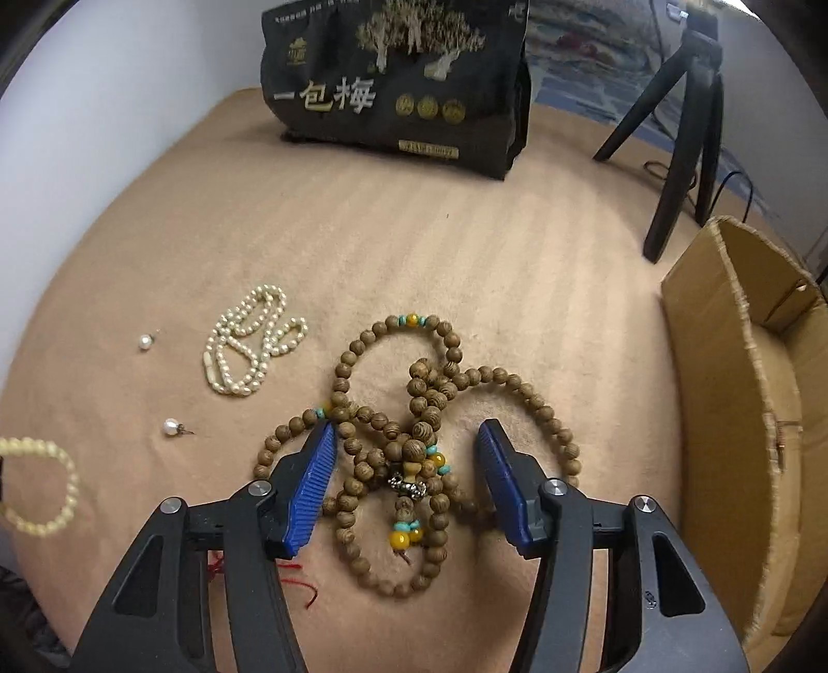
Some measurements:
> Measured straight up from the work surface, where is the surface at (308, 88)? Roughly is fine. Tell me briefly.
Its height is 6 cm.
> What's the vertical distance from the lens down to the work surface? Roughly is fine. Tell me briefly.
It's 12 cm up.
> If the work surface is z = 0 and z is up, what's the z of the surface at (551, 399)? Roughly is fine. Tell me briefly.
It's 0 cm up.
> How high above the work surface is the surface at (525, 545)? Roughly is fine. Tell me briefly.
It's 4 cm up.
